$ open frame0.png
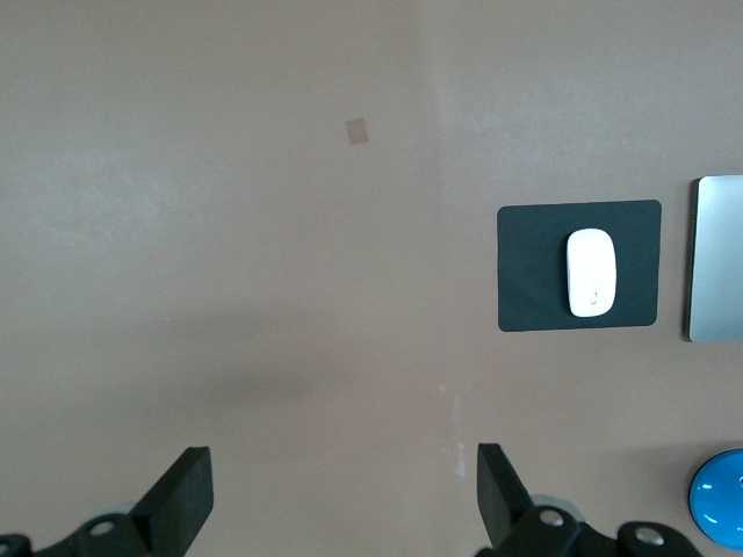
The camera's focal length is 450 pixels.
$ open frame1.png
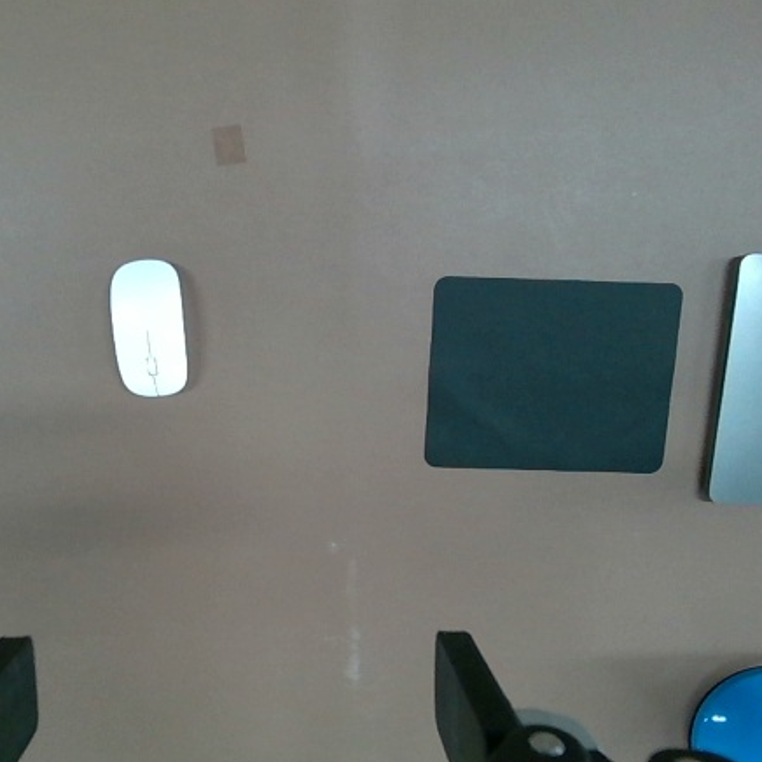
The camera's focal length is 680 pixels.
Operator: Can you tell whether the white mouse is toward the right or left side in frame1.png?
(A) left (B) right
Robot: (A) left
